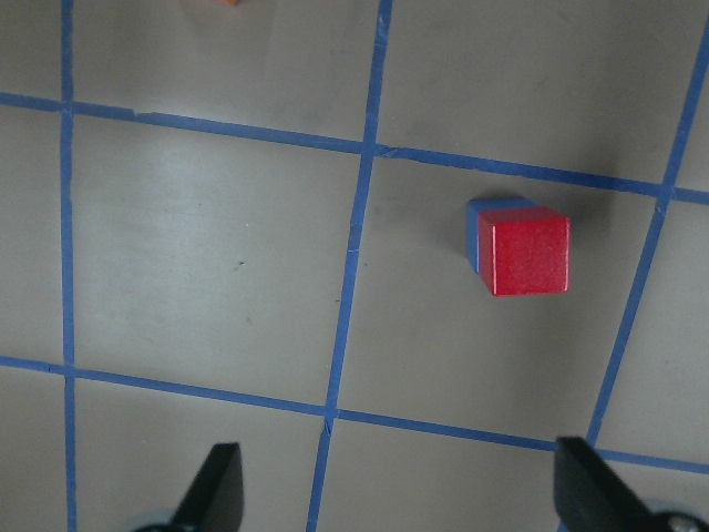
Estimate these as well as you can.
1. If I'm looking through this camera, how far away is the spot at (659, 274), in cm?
roughly 42.5 centimetres
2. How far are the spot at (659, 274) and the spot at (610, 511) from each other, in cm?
roughly 37.1 centimetres
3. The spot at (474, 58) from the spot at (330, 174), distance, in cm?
roughly 14.1 centimetres
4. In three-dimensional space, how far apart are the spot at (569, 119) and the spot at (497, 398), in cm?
roughly 24.4 centimetres
